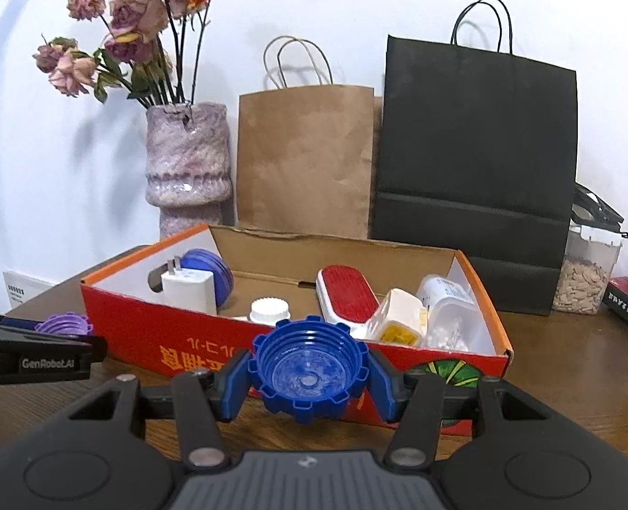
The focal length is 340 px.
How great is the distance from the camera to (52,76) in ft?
1.043

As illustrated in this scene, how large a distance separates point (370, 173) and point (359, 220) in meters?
0.063

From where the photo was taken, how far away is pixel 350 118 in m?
0.423

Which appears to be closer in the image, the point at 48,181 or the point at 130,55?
the point at 130,55

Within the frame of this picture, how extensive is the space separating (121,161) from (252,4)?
391 millimetres

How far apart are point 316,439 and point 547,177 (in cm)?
37.7

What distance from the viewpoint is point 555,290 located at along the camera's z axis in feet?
1.186

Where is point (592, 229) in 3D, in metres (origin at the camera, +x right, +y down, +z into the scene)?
(0.357, -0.039, 0.330)

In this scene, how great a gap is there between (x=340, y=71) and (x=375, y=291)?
32.9cm

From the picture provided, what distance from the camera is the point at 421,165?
0.376 metres

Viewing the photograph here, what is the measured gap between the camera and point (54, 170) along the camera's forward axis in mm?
646

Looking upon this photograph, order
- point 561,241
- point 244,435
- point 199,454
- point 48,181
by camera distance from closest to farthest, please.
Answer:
point 199,454 → point 244,435 → point 561,241 → point 48,181

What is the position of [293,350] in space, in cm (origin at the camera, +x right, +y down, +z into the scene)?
(-0.9, 4.2, 14.5)

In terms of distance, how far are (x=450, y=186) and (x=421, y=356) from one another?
0.839 feet

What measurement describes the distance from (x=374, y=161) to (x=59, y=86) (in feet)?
1.482

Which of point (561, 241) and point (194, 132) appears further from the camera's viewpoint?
point (194, 132)

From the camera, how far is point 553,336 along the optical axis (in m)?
0.320

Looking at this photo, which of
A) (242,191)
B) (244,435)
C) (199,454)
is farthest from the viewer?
(242,191)

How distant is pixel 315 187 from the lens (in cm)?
44.6

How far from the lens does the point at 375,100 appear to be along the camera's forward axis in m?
0.433

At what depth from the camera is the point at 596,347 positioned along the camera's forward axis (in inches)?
11.45

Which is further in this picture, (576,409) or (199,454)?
(576,409)

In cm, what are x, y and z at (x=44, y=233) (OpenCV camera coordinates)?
(-72.5, -7.1, 71.2)
